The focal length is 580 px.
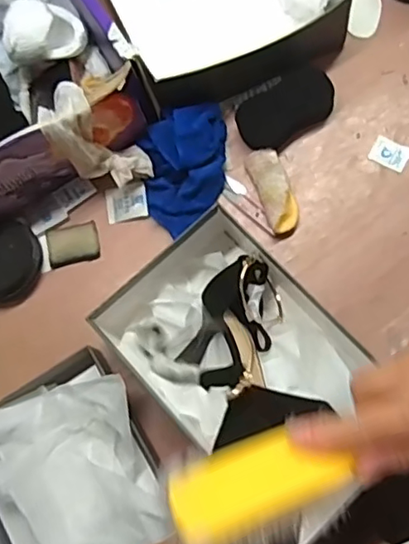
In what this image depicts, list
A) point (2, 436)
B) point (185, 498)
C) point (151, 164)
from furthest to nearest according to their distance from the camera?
point (151, 164)
point (2, 436)
point (185, 498)

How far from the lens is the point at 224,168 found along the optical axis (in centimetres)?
70.6

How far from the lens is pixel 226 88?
0.73 m

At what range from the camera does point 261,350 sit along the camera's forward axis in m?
0.62

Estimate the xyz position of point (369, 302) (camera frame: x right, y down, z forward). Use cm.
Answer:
(18.9, 3.4, 64.7)

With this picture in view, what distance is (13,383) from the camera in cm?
68.6

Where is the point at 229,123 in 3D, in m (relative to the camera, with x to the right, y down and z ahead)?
(0.033, -0.187, 0.717)

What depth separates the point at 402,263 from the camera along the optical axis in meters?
0.66

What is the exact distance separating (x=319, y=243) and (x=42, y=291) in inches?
12.77

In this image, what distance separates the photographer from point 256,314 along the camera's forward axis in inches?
24.12

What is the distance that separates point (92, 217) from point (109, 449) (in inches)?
10.52

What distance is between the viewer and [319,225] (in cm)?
68.0

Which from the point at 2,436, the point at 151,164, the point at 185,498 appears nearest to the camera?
the point at 185,498

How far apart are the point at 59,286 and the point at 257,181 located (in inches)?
10.25

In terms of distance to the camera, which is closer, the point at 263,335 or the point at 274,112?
the point at 263,335

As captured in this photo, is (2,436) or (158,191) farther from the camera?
(158,191)

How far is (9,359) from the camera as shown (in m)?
0.69

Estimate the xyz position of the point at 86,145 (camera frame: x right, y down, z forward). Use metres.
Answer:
(-0.124, -0.136, 0.632)

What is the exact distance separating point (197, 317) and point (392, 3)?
0.50 metres

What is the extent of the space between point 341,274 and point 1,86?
1.445 ft

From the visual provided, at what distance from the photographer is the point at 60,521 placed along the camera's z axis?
60.4 cm

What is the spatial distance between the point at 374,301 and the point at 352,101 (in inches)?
10.25
